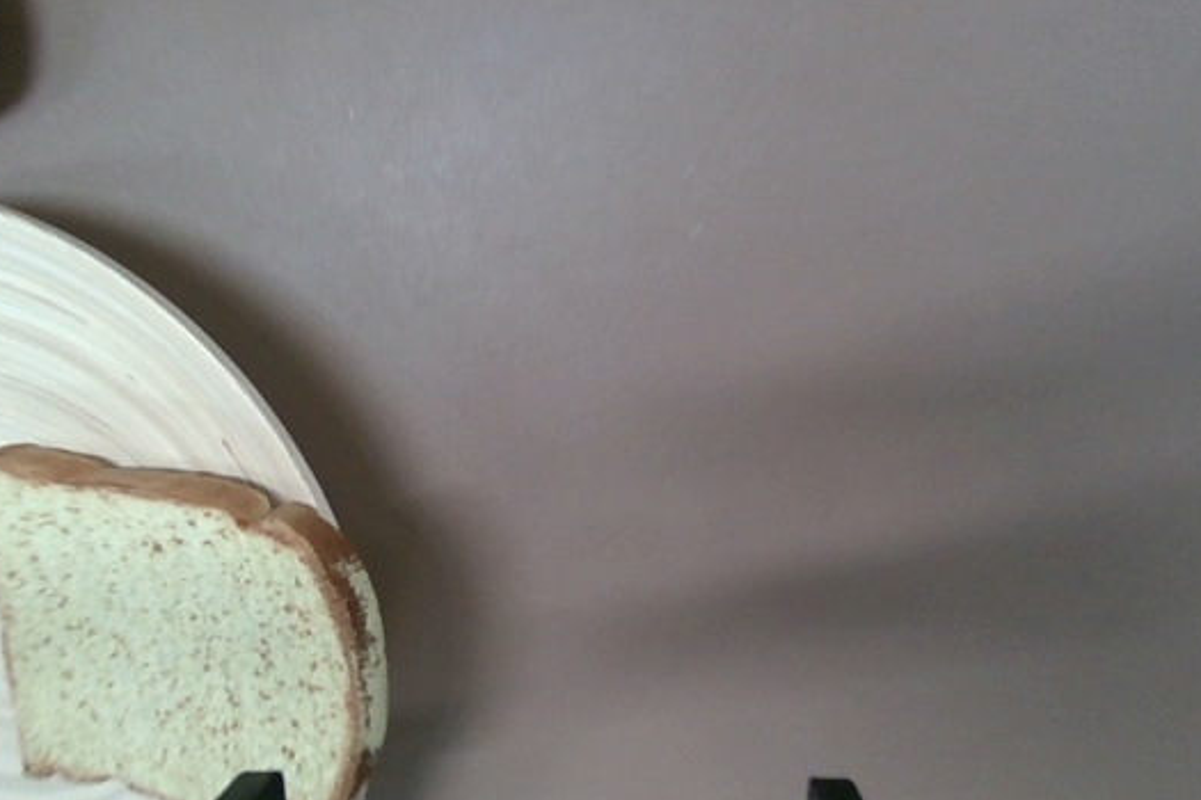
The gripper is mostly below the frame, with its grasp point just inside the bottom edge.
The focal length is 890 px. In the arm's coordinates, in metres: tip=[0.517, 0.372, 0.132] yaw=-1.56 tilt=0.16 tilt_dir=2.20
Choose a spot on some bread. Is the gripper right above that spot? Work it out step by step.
Bread: pixel (186, 632)
Going straight down, the gripper lands at: (627, 572)
Gap right in the picture ≈ -0.128 m
Gap up in the picture ≈ -0.007 m
Picture right, in the arm's axes = (cos(yaw), sin(yaw)) = (cos(-1.56), sin(-1.56)) = (0.011, -1.000)
Picture up, in the arm's axes = (-sin(yaw), cos(yaw)) = (1.000, 0.011)
Move = gap right × picture right + gap up × picture up = -0.128 × (0.011, -1.000) + (-0.007) × (1.000, 0.011) = (-0.008, 0.128) m
New position = tip + move = (0.517, 0.372) + (-0.008, 0.128) = (0.509, 0.500) m
Distance to move = √((-0.008)² + 0.128²) = 0.128 m
Lined up (within 0.02 m)? 0.128 ≥ 0.02, so no
